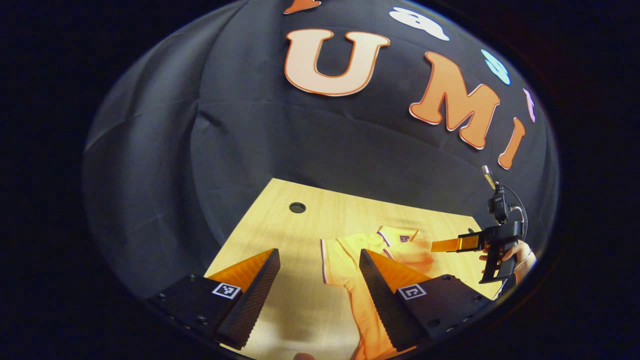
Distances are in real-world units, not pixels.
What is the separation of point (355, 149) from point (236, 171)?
1.443 ft

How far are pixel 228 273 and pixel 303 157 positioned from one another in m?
0.499

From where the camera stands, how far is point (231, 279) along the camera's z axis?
0.081 meters

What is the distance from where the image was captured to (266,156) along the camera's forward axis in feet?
1.781

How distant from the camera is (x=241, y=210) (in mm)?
641

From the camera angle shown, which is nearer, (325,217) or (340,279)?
(340,279)

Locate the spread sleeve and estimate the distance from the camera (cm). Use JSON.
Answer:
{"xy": [340, 260], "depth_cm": 36.9}

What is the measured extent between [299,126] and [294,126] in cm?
1.7

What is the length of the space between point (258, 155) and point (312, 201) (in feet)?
0.901

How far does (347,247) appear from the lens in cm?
41.1

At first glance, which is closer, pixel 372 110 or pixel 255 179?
pixel 372 110

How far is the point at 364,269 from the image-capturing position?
0.130 m

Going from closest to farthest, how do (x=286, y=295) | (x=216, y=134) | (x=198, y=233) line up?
(x=286, y=295)
(x=216, y=134)
(x=198, y=233)

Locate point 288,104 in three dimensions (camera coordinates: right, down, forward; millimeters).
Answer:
(-103, -287, 444)

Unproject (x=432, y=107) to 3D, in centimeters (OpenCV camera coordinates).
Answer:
(34.9, -27.3, 35.2)

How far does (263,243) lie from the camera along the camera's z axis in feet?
1.224

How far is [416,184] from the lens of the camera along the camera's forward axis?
0.560 m

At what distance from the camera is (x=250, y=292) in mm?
70
